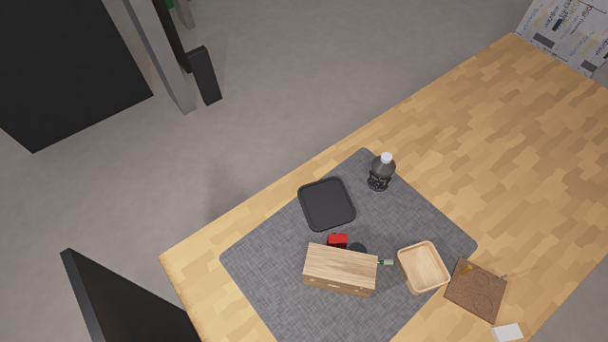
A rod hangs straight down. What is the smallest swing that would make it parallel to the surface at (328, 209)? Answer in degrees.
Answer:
90 deg
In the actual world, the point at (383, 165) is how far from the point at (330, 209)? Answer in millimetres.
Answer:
200mm
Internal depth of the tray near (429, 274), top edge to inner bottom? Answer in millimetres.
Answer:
27mm
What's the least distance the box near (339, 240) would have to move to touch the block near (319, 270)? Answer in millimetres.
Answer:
20mm
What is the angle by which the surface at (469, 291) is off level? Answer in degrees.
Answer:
1 deg
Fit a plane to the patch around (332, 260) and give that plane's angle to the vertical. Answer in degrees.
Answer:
90 deg
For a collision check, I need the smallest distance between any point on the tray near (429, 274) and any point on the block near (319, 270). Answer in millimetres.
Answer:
71mm
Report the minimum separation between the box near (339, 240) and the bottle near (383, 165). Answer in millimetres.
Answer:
190mm
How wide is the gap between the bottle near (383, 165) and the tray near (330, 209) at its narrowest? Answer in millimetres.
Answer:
70mm
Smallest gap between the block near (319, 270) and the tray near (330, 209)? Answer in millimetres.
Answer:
69mm
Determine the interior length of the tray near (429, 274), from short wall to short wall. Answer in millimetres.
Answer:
107mm
